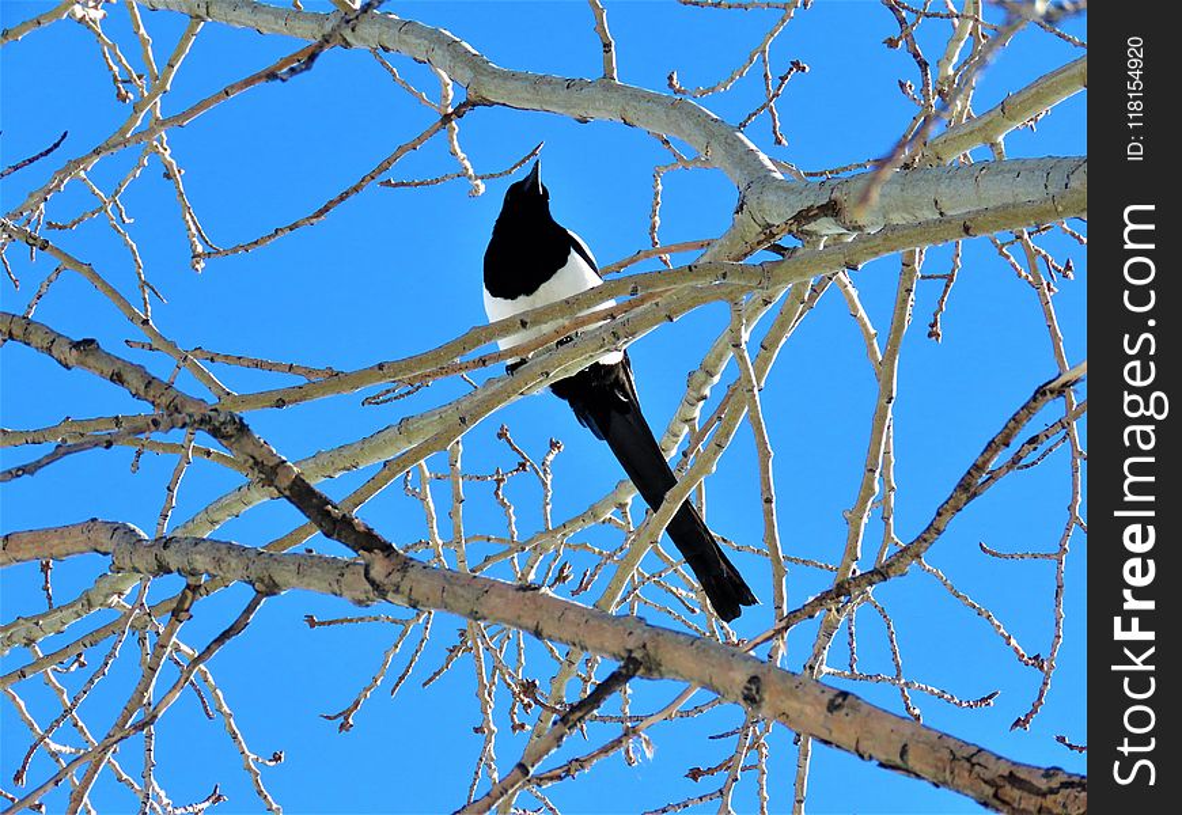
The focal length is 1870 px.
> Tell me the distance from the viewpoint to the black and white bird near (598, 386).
63.1 in
